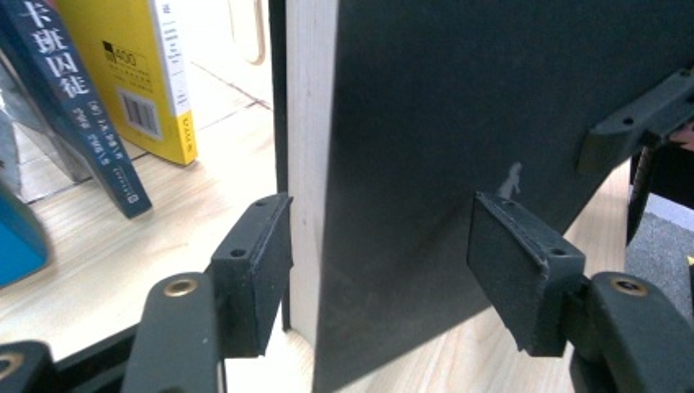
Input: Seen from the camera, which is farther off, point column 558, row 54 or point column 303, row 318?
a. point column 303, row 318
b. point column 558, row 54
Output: a. point column 303, row 318
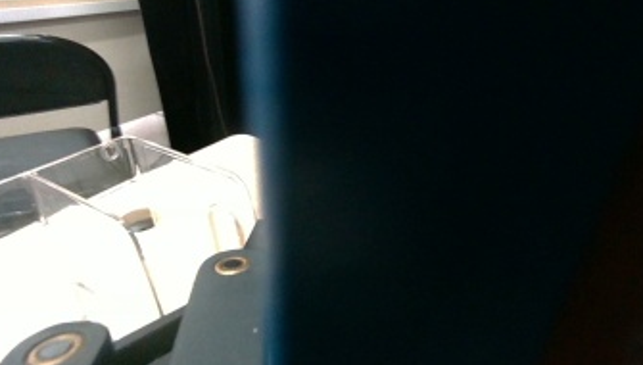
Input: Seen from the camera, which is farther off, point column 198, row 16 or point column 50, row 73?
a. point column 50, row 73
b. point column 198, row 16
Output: b. point column 198, row 16
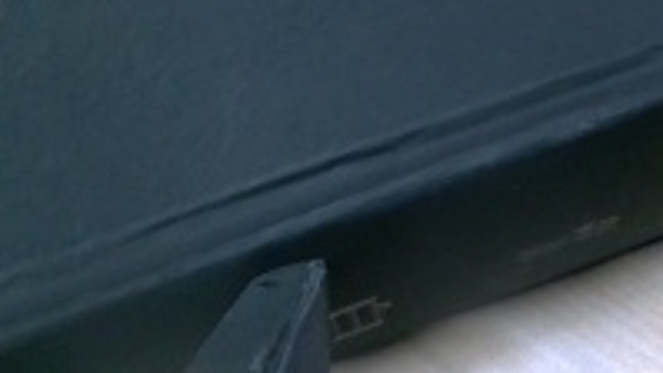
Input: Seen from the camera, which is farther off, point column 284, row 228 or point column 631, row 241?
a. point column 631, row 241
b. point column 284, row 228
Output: a. point column 631, row 241
